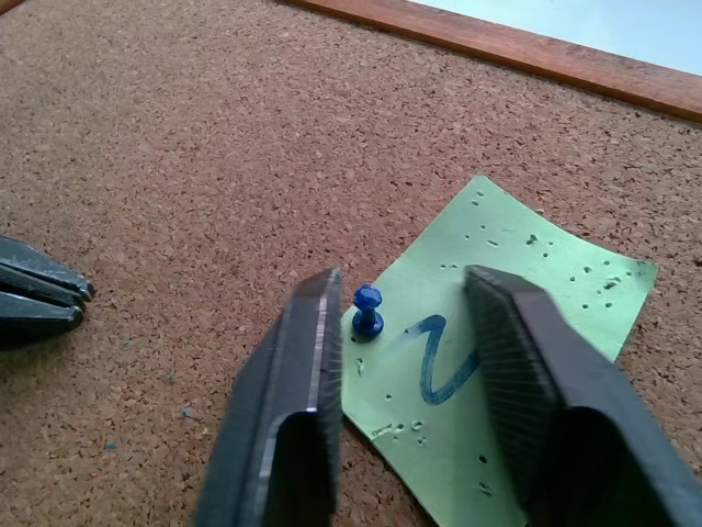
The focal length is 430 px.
Using depth, how far is the green note at (453,318) from point (671,187)?
~2.8 in
Depth estimate for the green note at (453,318), please.
4.0 in, roughly.
Estimate the true distance between point (38,79) and point (464,396).
It comes to 7.9 in.
